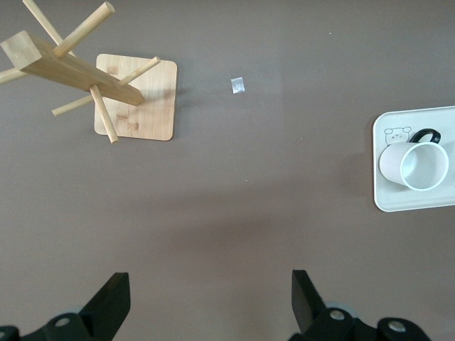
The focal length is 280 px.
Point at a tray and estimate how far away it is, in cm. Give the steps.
Position in the image: (394, 127)
Edges: (413, 110), (415, 209)
Size in the image = sqrt((415 - 413)^2 + (209 - 110)^2) = 99 px
True size ≈ 21.8 cm
Distance = focal length * true size / size in the image = 280 * 21.8 / 99 = 61.7 cm
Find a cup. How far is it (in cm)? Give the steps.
Position in the image: (416, 165)
Edges: (405, 142), (428, 190)
Size in the image = sqrt((428 - 405)^2 + (190 - 142)^2) = 53 px
True size ≈ 10.3 cm
Distance = focal length * true size / size in the image = 280 * 10.3 / 53 = 54.4 cm
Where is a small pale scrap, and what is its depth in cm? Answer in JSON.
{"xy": [237, 82], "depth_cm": 56.5}
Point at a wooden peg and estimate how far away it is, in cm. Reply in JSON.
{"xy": [95, 91], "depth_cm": 34.4}
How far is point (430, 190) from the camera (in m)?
0.612
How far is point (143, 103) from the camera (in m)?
0.559
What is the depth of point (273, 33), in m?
0.554
